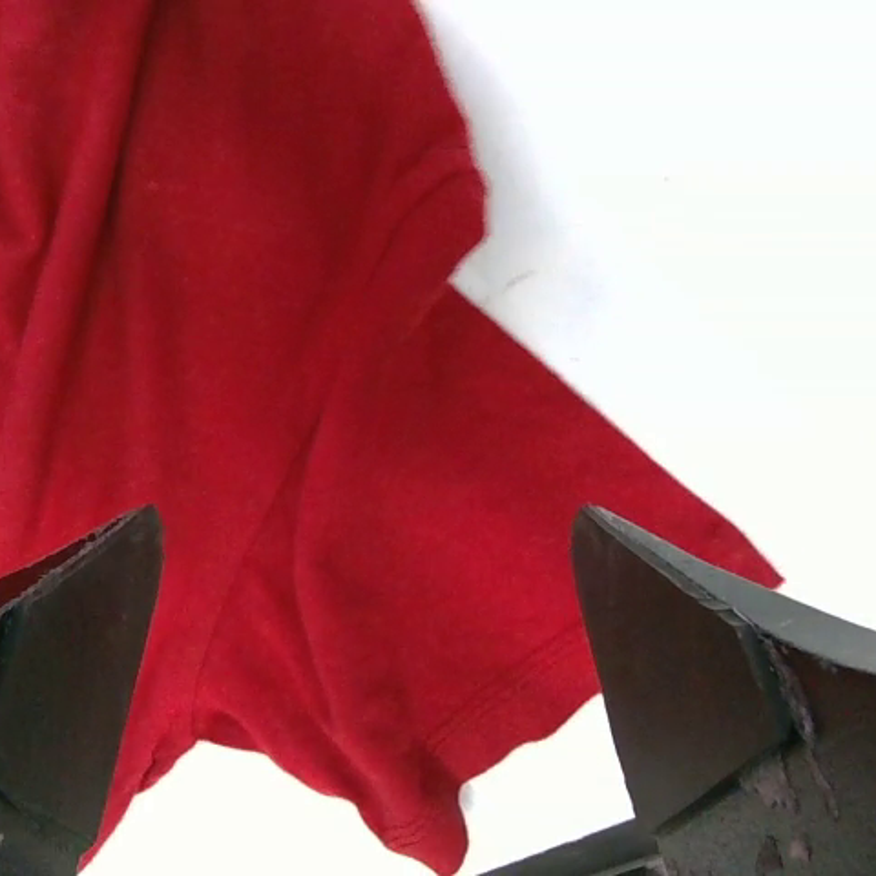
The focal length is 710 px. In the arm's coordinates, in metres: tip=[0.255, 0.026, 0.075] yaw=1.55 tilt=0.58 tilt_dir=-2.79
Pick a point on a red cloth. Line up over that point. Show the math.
Red cloth: at (117, 256)
Spot straight below the gripper: (417, 423)
Error right in the image ≈ -0.090 m
Error up in the image ≈ 0.045 m
Image right, in the arm's axes = (cos(yaw), sin(yaw)) = (cos(1.55), sin(1.55)) = (0.021, 1.000)
Image up, in the arm's axes = (-sin(yaw), cos(yaw)) = (-1.000, 0.021)
Move = error right × image right + error up × image up = -0.090 × (0.021, 1.000) + 0.045 × (-1.000, 0.021) = (-0.047, -0.089) m
New position = tip + move = (0.255, 0.026) + (-0.047, -0.089) = (0.208, -0.063) m
Length of the move = √((-0.047)² + (-0.089)²) = 0.101 m
Already lined up (within 0.02 m)? 0.101 ≥ 0.02, so no
